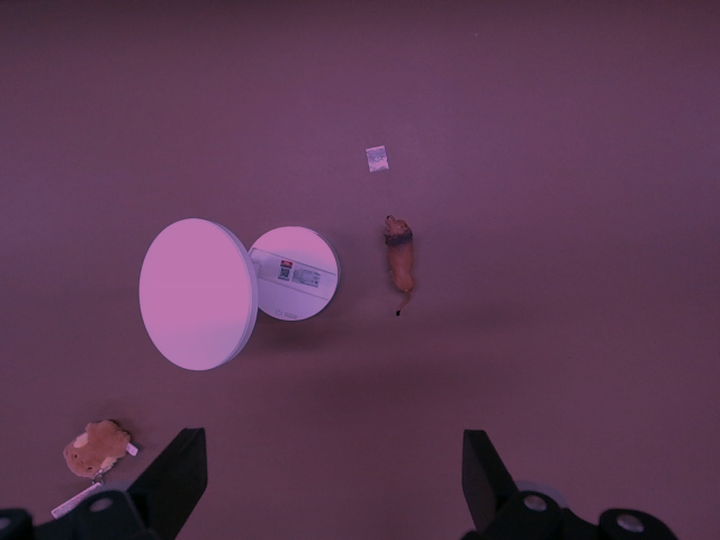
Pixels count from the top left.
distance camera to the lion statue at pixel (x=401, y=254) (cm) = 50.9
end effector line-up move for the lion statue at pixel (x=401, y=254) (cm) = right: 5.3, then up: 5.5
